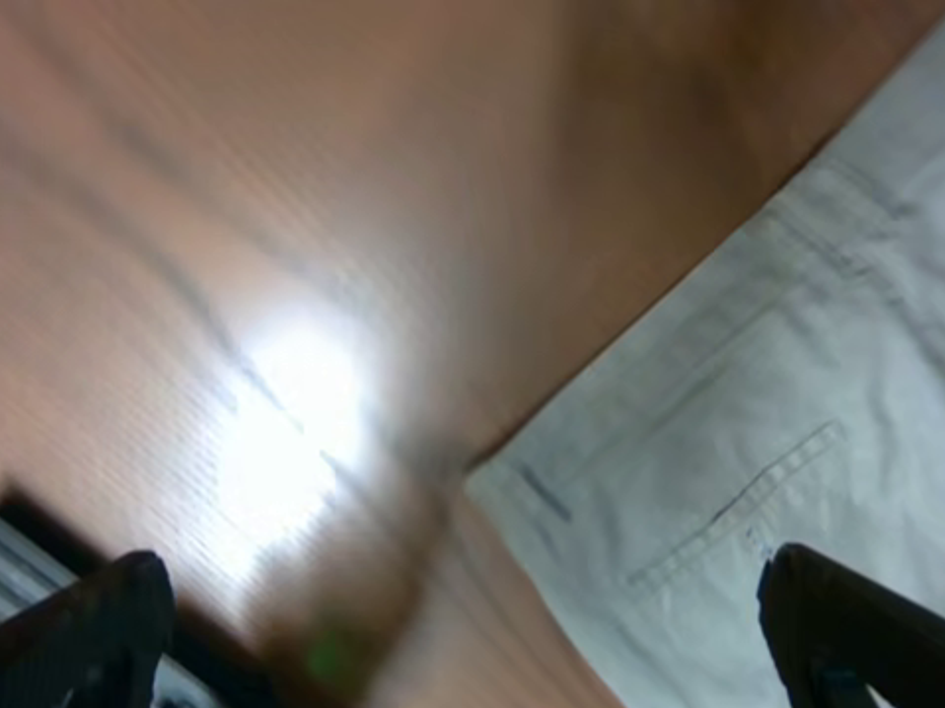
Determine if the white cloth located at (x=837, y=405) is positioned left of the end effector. No
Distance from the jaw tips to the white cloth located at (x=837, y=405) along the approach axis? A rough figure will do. 8 inches
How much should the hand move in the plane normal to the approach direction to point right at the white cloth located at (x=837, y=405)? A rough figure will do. Right: 7 inches, then down: 4 inches
